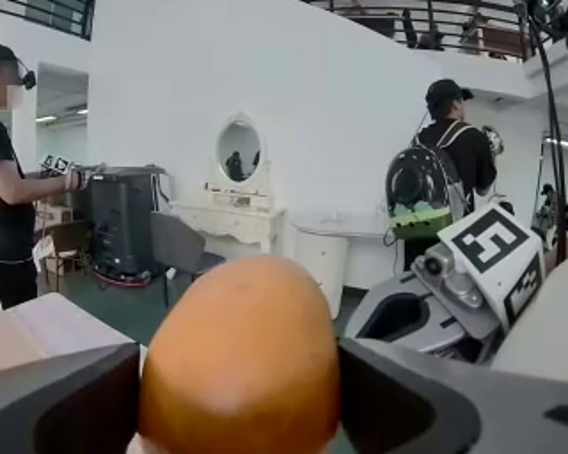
The nearer to the camera, of the surface at (84, 265) and the surface at (141, 327), is the surface at (141, 327).
The image puts the surface at (345, 169) at a depth of 226 cm.
Measured from the camera, the surface at (107, 96) is 267 cm away.
The straight-line distance between the surface at (339, 178) and the surface at (68, 7) is 413 cm.
